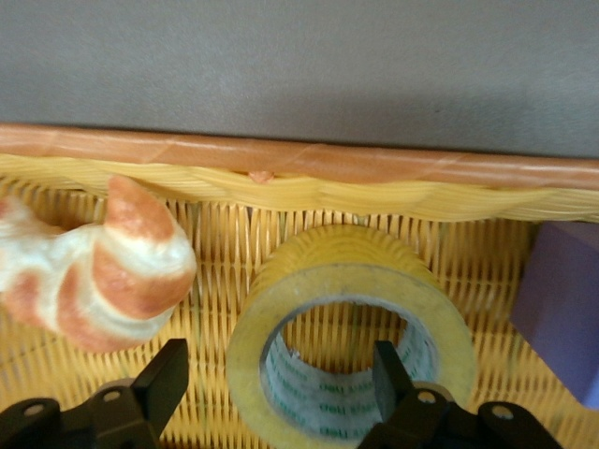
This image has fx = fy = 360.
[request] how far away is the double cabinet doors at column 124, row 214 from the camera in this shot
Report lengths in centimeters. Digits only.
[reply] no double cabinet doors in view
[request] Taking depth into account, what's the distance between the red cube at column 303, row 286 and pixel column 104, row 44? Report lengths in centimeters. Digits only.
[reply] no red cube in view
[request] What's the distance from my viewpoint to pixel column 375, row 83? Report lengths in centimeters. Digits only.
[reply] 17.4
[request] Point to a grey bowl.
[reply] can't see any grey bowl
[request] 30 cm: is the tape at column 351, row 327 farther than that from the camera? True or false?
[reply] false
